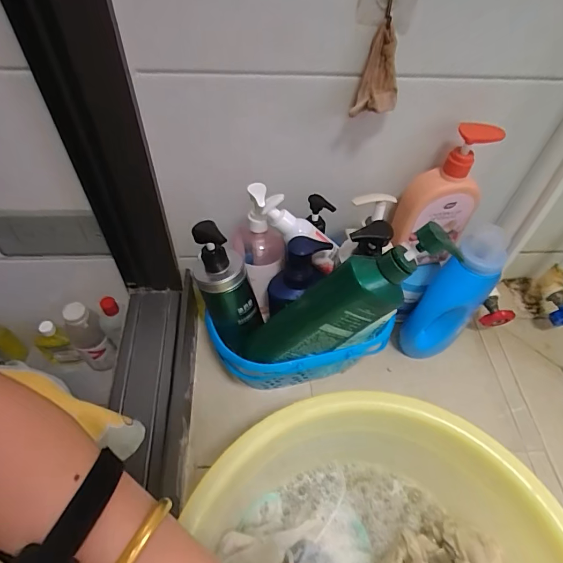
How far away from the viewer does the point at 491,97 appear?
0.479 metres

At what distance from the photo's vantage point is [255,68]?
42.8 centimetres

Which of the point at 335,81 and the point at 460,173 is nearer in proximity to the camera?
the point at 335,81

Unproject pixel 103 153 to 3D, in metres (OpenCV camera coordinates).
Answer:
(-0.214, -0.154, 0.493)

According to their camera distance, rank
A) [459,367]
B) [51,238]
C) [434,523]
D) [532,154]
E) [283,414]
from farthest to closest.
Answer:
1. [459,367]
2. [51,238]
3. [532,154]
4. [434,523]
5. [283,414]

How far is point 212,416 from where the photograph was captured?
58.8 centimetres

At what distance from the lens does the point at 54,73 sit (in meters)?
0.402

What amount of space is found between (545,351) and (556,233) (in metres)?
0.200

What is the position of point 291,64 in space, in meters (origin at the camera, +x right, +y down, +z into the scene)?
(0.010, -0.227, 0.428)

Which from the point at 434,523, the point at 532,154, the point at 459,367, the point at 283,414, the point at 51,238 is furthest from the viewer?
the point at 459,367

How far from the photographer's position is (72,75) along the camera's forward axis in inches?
16.00

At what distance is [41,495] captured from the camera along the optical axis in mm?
248

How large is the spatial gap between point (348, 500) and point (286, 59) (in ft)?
1.662

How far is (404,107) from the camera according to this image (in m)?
0.486

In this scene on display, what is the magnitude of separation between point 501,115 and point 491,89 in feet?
0.153

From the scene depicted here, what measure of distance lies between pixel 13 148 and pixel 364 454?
1.821 feet

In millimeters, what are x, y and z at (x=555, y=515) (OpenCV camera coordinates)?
(256, 218, 382)

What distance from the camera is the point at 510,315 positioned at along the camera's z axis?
0.643 metres

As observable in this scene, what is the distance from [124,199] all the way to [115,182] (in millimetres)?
29

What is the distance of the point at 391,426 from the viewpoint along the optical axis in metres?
0.449

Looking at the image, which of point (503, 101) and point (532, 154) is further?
point (532, 154)

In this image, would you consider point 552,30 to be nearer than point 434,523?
Yes

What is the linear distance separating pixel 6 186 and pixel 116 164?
0.470ft
